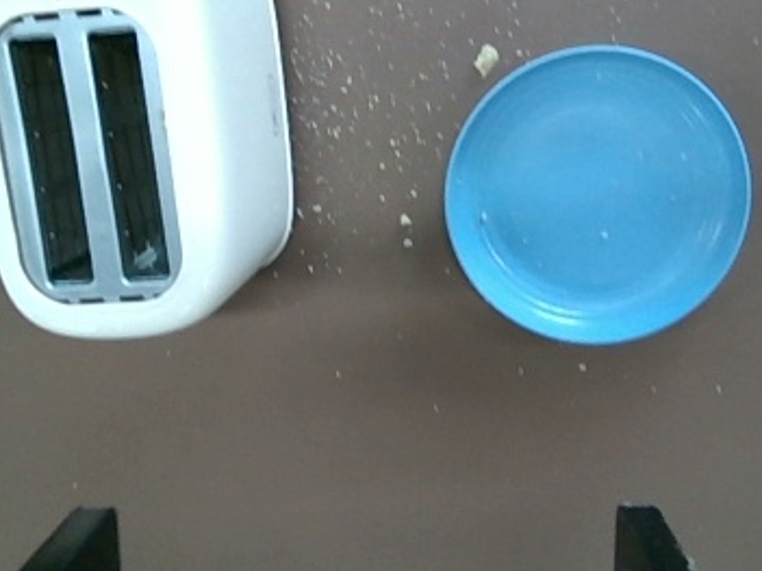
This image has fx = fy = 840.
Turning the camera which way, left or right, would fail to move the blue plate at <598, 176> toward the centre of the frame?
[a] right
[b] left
[b]

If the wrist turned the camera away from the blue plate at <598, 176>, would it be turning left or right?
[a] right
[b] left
[b]

